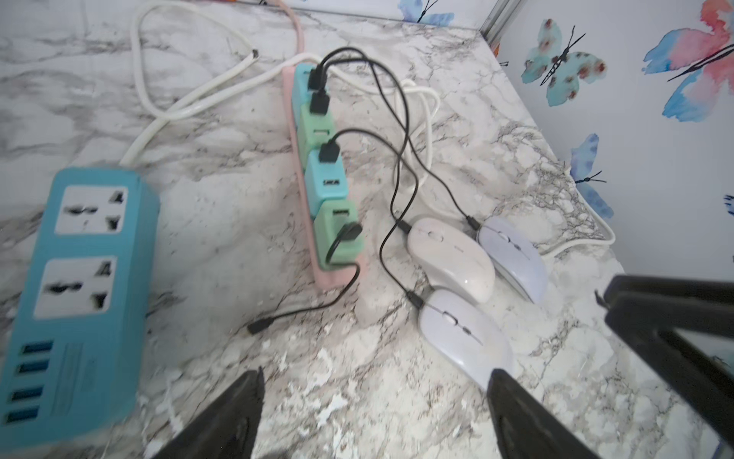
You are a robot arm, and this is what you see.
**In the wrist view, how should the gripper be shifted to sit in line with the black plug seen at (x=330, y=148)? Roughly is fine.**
Shift it 3 centimetres left and 5 centimetres up.

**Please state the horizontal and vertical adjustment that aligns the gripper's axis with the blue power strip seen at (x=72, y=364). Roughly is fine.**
You'd move 17 centimetres left and 4 centimetres down.

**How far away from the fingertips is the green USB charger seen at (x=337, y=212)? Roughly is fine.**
Estimated at 12 centimetres.

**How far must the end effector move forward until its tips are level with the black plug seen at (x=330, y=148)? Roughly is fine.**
14 centimetres in the pointing direction.

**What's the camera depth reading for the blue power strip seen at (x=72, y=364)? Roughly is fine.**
15 centimetres from the camera.

